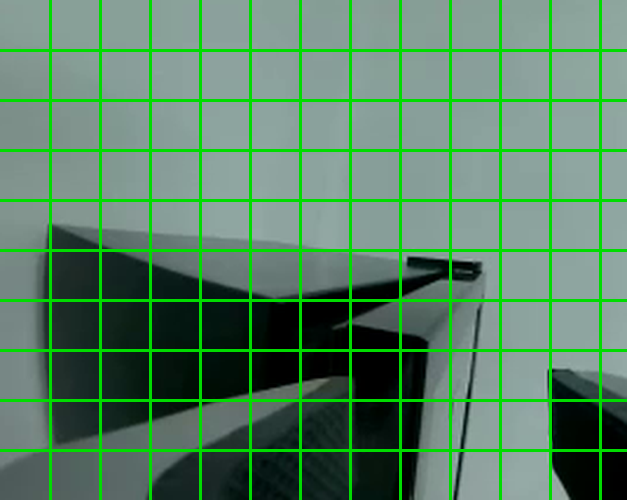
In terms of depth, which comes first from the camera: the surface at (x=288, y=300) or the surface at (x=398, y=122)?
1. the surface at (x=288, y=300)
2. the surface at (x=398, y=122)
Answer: 1
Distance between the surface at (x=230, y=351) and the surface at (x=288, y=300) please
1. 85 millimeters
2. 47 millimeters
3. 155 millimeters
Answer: 2
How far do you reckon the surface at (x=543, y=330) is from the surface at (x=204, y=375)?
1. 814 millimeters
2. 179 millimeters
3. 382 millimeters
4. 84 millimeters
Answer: 1
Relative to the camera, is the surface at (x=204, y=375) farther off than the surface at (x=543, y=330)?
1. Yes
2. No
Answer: 2
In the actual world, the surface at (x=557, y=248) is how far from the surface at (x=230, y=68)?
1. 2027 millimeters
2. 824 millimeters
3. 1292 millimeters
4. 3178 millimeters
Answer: 2
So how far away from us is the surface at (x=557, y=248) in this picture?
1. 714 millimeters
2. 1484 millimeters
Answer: 1
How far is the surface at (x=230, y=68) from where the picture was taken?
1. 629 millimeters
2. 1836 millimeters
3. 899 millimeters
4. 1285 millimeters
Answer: 1
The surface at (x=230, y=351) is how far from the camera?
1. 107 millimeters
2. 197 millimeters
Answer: 2
